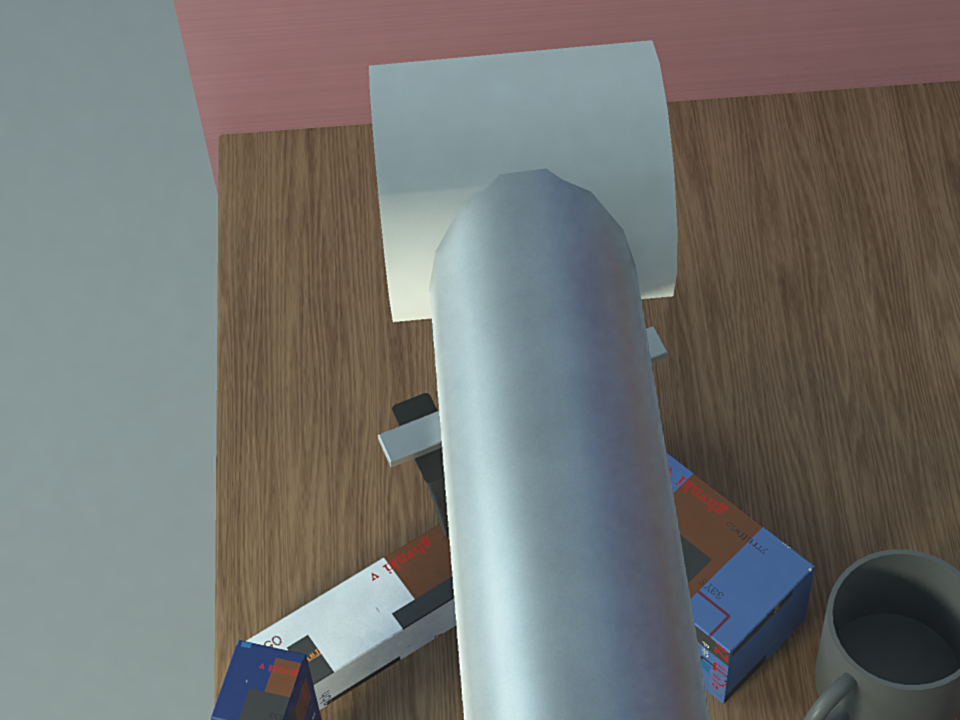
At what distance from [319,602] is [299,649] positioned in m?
0.03

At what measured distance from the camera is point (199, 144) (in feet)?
8.77

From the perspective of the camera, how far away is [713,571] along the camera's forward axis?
1.24 metres

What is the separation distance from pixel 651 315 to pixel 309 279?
0.23 meters

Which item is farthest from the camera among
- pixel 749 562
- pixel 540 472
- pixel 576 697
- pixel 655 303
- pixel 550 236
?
pixel 655 303

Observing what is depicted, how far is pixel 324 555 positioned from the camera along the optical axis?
133.1 cm

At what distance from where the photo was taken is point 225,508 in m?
1.35

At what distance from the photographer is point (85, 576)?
2343mm

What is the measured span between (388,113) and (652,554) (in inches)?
7.53

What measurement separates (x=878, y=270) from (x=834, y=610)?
0.29 metres

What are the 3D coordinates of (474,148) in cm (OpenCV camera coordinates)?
(-0.2, -7.2, 73.2)

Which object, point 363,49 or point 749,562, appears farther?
point 363,49

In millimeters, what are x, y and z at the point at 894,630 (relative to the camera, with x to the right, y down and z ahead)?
(246, 161, 1283)

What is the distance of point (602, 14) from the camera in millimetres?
1443

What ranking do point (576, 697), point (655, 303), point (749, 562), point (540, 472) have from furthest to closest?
point (655, 303)
point (749, 562)
point (540, 472)
point (576, 697)

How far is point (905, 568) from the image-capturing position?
1.24m

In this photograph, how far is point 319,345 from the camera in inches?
55.84

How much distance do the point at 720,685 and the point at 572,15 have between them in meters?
0.47

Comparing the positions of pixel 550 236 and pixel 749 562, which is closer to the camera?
pixel 550 236

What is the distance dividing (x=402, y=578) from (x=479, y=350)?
0.61 m

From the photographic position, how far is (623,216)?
0.73m

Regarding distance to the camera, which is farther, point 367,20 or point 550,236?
point 367,20

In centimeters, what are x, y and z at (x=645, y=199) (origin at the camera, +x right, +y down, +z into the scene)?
(5.6, -5.5, 73.4)
